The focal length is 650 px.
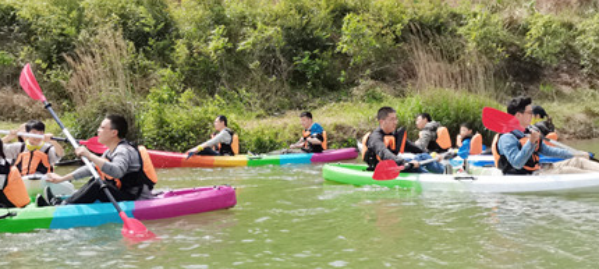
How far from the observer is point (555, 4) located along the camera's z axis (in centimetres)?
2019

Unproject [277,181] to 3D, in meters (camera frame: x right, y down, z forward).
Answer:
(-0.28, 0.61, 8.37)

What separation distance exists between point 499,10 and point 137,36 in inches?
406

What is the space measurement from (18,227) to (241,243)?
1941 millimetres

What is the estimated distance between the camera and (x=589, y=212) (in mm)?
5786

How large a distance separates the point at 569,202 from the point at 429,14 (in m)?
11.2

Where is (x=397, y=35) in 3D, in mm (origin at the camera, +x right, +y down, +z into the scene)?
(2490, -2514, 16525)

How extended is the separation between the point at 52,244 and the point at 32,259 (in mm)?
450

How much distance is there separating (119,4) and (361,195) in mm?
10407

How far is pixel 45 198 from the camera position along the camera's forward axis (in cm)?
582

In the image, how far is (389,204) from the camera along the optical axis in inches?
260

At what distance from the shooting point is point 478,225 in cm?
547

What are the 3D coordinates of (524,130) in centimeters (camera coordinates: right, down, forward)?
(220, -4, 645)

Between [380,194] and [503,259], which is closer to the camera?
[503,259]

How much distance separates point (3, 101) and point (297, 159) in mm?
7586

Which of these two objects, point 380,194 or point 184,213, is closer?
point 184,213

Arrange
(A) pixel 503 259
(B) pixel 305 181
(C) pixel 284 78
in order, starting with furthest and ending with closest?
(C) pixel 284 78 > (B) pixel 305 181 > (A) pixel 503 259

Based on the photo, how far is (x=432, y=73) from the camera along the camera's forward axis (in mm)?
13805

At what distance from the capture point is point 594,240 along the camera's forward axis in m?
4.79

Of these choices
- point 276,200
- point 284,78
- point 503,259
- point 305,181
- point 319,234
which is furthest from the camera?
point 284,78

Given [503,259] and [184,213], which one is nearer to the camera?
[503,259]

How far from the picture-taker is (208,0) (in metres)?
16.1

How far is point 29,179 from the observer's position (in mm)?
6540
